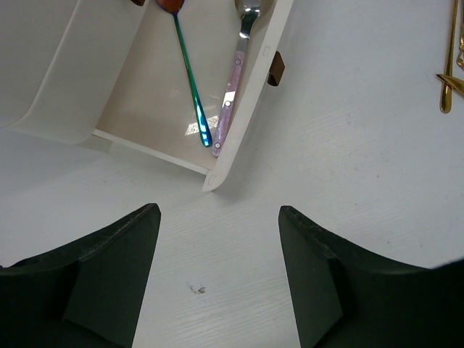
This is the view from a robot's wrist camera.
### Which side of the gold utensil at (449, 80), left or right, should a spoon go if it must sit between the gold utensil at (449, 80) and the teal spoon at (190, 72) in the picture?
Left.

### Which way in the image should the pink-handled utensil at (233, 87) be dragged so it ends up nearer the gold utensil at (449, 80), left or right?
Right.

